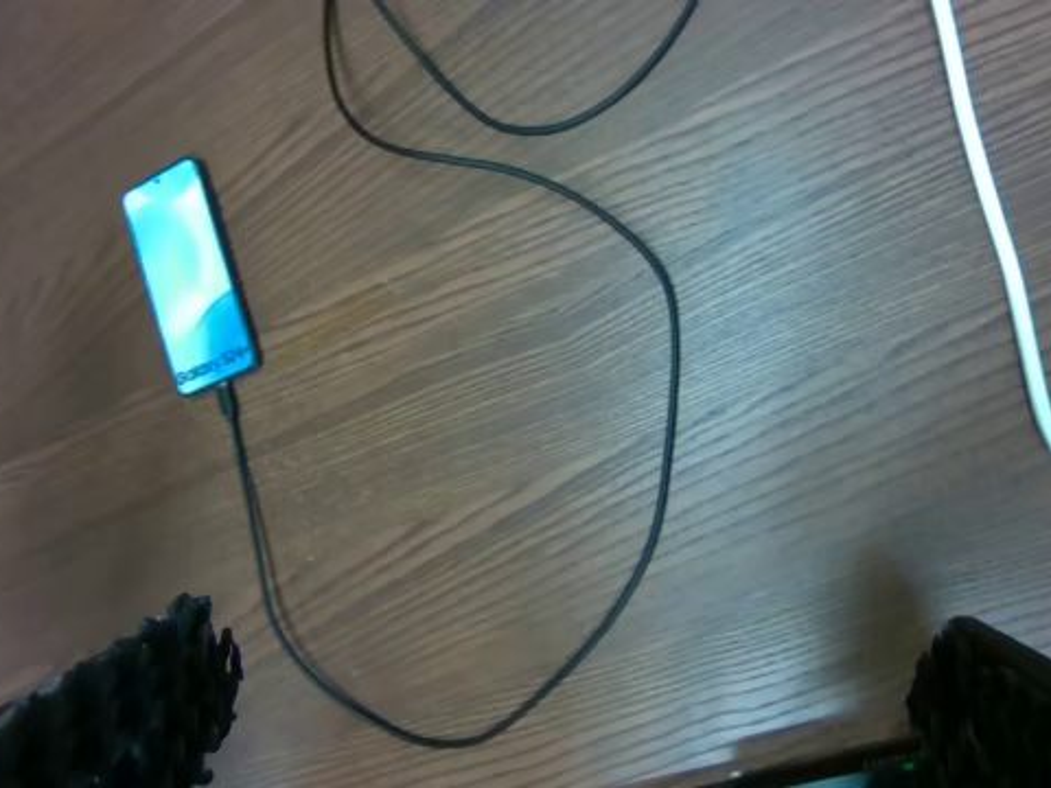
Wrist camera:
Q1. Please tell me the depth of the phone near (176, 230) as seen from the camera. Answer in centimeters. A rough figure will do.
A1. 50

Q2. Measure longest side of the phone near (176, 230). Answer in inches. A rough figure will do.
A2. 6

